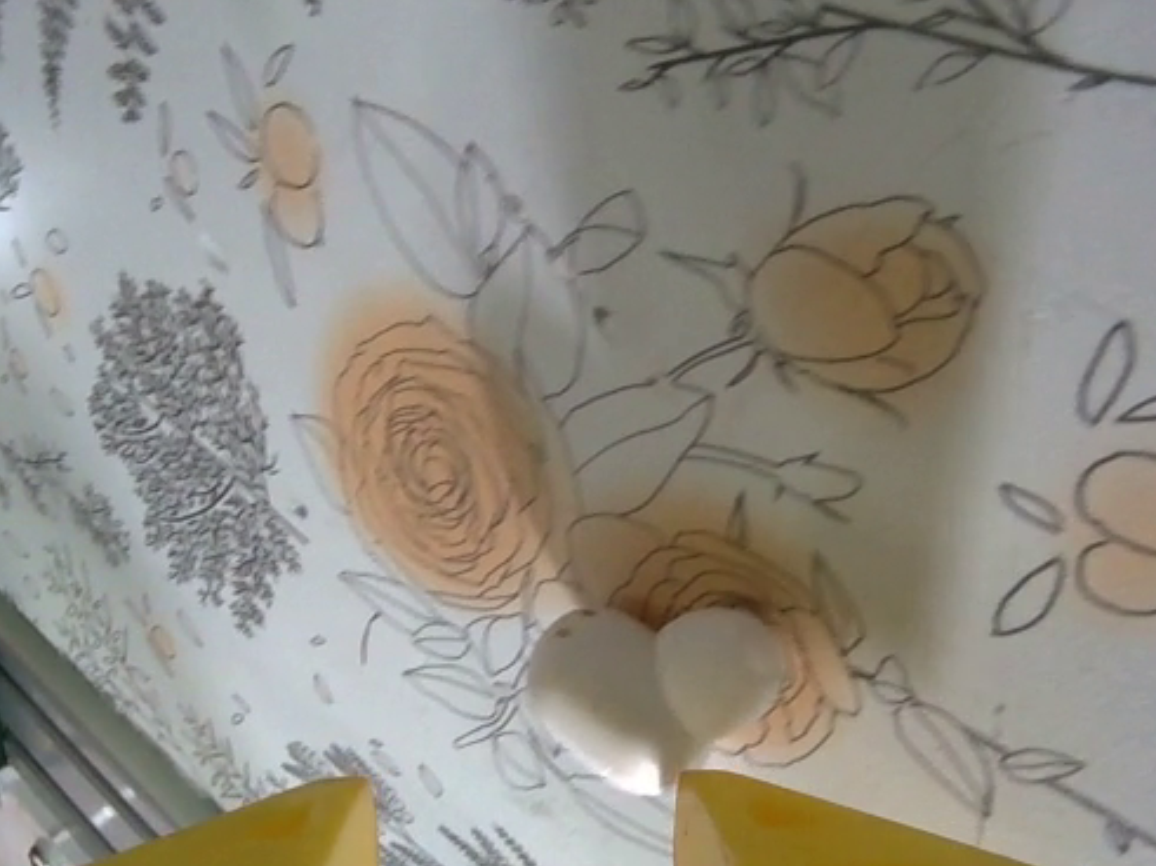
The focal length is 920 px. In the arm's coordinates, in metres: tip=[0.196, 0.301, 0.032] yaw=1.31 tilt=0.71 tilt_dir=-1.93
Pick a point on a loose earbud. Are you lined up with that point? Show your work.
Loose earbud: at (655, 693)
Spot straight below the gripper: (581, 770)
Offset right in the picture ≈ 0.006 m
Offset up in the picture ≈ 0.011 m
Picture right, in the arm's axes = (cos(yaw), sin(yaw)) = (cos(1.31), sin(1.31)) = (0.258, 0.966)
Picture up, in the arm's axes = (-sin(yaw), cos(yaw)) = (-0.966, 0.258)
Move = offset right * picture right + offset up * picture up = 0.006 * (0.258, 0.966) + 0.011 * (-0.966, 0.258) = (-0.009, 0.009) m
New position = tip + move = (0.196, 0.301) + (-0.009, 0.009) = (0.187, 0.310) m
Distance to move = sqrt((-0.009)^2 + 0.009^2) = 0.013 m
Lined up (within 0.02 m)? 0.013 < 0.02, so yes
